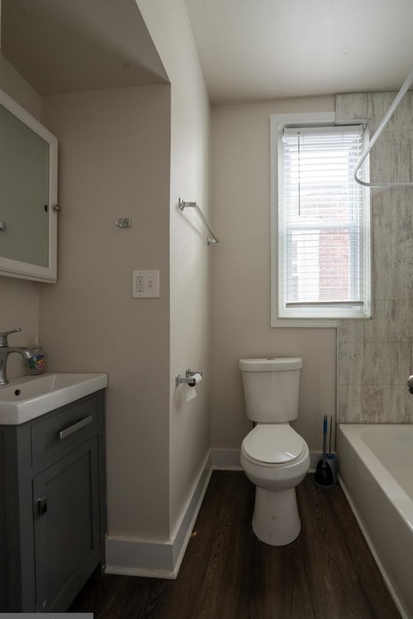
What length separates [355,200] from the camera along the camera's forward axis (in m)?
2.33

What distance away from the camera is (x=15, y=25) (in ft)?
3.86

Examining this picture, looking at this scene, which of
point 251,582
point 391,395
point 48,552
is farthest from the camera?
point 391,395

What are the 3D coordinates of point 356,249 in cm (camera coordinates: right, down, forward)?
(102, -41, 233)

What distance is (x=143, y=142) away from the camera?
1439 mm

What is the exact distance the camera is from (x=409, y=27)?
177 centimetres

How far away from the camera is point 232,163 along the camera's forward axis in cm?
240

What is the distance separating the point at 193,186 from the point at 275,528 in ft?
5.75

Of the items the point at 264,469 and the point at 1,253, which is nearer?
the point at 1,253

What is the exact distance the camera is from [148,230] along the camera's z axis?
1.44 metres

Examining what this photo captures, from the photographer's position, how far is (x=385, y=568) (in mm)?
1405

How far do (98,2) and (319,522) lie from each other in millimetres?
2354

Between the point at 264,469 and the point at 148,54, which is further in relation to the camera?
the point at 264,469

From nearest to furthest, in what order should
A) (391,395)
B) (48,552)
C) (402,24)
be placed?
(48,552) → (402,24) → (391,395)

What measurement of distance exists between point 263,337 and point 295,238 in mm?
727

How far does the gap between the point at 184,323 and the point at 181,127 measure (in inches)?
36.4

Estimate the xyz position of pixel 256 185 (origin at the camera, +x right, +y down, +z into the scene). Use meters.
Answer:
(0.35, -0.87, 2.38)

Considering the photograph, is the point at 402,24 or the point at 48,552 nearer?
the point at 48,552

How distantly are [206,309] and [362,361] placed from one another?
1084 millimetres

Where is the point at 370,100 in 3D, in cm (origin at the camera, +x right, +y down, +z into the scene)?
(110, -140, 227)

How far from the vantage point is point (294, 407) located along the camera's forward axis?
7.07ft

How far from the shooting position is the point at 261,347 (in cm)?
237

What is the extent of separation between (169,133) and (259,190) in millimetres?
1092
